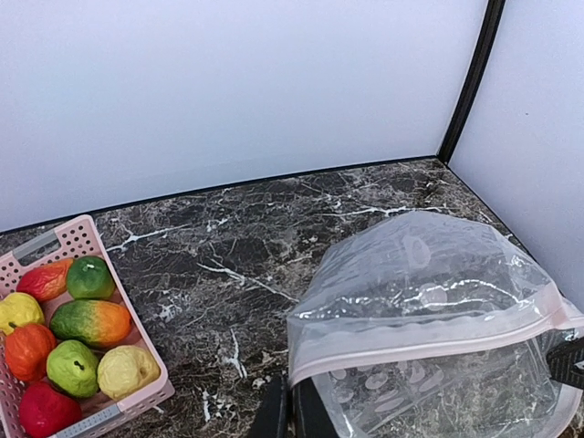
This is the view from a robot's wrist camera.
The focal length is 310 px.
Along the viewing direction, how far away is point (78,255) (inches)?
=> 16.7 in
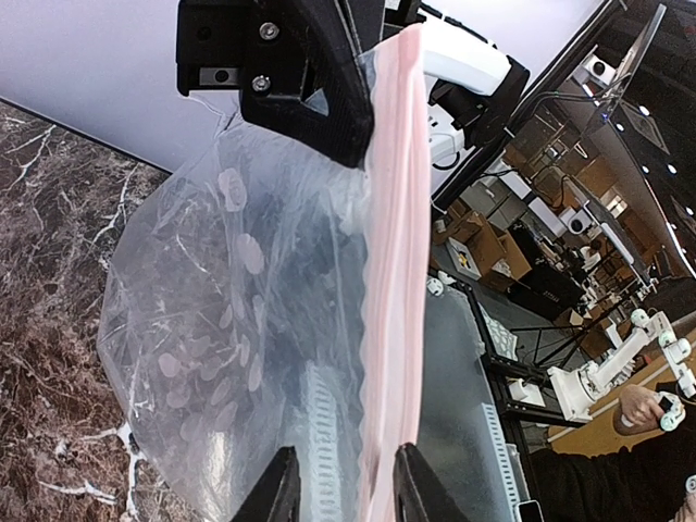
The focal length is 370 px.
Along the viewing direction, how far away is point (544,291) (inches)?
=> 130.4 in
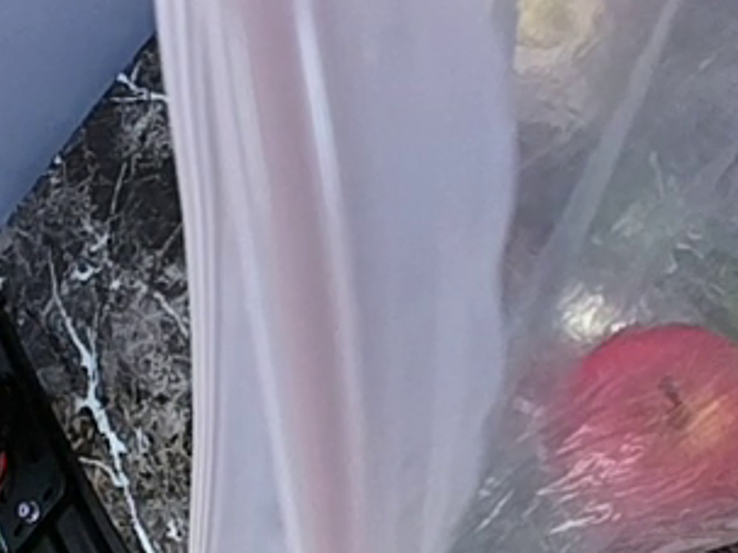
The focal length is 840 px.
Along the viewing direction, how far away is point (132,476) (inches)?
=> 18.2 in
